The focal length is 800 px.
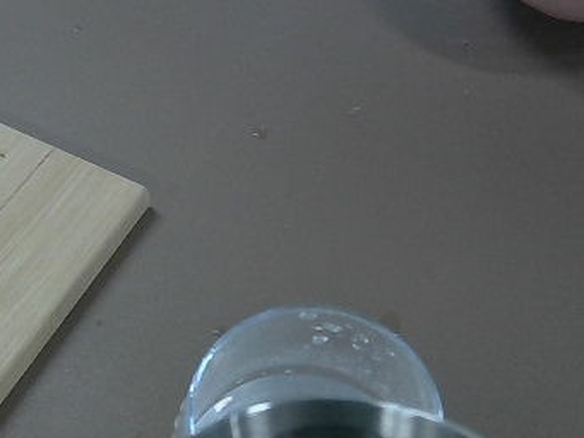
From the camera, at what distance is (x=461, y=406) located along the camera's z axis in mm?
401

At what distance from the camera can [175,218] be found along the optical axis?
1.512 ft

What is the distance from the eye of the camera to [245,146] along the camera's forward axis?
0.497 meters

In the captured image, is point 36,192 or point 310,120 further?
point 310,120

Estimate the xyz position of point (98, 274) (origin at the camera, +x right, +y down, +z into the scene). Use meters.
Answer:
(-0.107, 0.031, 0.435)

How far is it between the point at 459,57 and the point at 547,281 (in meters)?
0.180

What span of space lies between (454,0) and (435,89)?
3.63 inches

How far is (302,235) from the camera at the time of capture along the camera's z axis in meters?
0.459

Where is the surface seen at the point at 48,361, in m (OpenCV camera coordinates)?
(-0.125, 0.074, 0.402)

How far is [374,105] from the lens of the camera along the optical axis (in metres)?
0.524

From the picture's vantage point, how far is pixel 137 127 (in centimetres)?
50.1

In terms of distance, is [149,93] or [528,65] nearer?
[149,93]

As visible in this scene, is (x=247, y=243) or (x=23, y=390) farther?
(x=247, y=243)

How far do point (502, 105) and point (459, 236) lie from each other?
0.113 metres

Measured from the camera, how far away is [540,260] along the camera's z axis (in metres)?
0.457

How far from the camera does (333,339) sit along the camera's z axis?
0.206 metres

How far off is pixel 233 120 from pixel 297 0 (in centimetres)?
12.4

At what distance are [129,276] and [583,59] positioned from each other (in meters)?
0.342

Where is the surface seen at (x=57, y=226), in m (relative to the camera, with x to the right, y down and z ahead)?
(-0.129, 0.004, 0.434)

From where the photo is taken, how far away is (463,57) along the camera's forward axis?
0.554 m

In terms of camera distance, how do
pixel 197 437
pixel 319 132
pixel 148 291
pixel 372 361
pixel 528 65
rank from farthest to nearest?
pixel 528 65 → pixel 319 132 → pixel 148 291 → pixel 372 361 → pixel 197 437

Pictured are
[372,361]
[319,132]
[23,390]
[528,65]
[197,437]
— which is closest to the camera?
[197,437]

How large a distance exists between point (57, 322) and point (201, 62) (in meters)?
0.213
